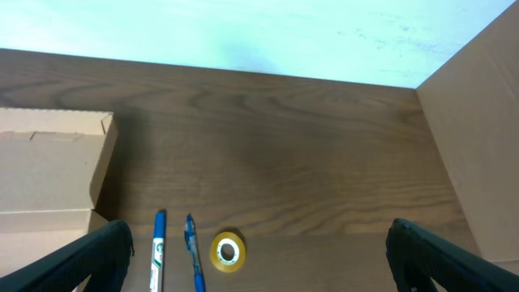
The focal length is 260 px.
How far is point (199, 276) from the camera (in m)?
0.386
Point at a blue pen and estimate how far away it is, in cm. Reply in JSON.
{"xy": [190, 234], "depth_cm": 41.1}
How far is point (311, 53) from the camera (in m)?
0.554
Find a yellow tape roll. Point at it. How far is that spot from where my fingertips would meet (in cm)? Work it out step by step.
Where the fingertips would meet: pixel (256, 241), depth ≈ 9.5 cm
Yellow tape roll: pixel (228, 264), depth ≈ 39.2 cm
Ahead = object depth - fingertip depth = 39.2 - 9.5 = 29.7 cm
Right of the fingertips ≈ -4.3 cm
Down from the fingertips ≈ 14.5 cm
Total distance = √(ahead² + right² + down²) = √(29.7² + (-4.3)² + 14.5²) = 33.3 cm
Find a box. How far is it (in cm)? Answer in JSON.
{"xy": [57, 142], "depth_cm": 37.4}
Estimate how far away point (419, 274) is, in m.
0.081
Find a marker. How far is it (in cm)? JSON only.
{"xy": [157, 251], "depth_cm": 38.3}
